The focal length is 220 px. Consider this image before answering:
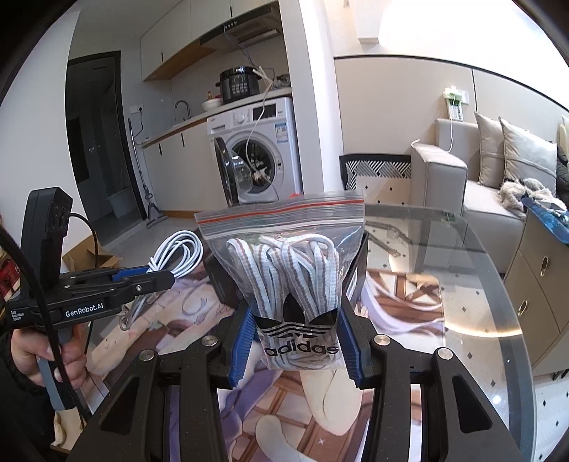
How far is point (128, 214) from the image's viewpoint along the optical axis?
8.013ft

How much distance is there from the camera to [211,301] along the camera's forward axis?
301mm

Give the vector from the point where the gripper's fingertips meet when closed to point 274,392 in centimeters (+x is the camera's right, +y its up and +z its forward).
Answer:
(-2.1, -10.5, 4.7)

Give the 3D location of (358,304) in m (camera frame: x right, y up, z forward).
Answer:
(0.080, -0.074, 0.264)

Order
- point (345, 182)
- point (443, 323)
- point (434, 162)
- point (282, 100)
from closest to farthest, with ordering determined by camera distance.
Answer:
point (443, 323) → point (434, 162) → point (282, 100) → point (345, 182)

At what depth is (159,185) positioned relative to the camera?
6.274 feet

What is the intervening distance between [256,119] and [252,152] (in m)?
0.215

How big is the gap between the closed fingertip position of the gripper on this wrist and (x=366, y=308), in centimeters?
15.9

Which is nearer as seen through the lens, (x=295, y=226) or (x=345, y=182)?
(x=295, y=226)

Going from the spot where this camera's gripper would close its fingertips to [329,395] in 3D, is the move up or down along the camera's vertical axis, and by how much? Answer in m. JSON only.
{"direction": "down", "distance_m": 0.103}

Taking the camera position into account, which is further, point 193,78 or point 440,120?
point 193,78

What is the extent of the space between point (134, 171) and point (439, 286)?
2538 mm

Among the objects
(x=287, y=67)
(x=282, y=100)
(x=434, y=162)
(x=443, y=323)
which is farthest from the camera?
(x=287, y=67)

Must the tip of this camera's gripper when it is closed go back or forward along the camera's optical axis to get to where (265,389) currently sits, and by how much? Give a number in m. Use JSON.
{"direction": "forward", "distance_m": 0.050}

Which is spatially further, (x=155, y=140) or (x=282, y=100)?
(x=155, y=140)

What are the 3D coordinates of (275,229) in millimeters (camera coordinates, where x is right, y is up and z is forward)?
(-10, 8, 112)

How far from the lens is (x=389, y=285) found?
0.928 ft

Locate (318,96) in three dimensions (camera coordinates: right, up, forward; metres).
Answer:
(0.125, 0.810, 0.979)

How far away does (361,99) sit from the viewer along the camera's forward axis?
125.7 cm

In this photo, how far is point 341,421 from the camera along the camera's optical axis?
5.57 inches

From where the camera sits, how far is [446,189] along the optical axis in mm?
699

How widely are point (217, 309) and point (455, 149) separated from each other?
1.548 m

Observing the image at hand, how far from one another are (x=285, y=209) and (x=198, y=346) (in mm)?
76

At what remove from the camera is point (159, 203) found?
6.799 ft

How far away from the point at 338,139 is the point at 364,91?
1.465ft

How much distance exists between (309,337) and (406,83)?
168.4cm

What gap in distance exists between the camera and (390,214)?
1.678ft
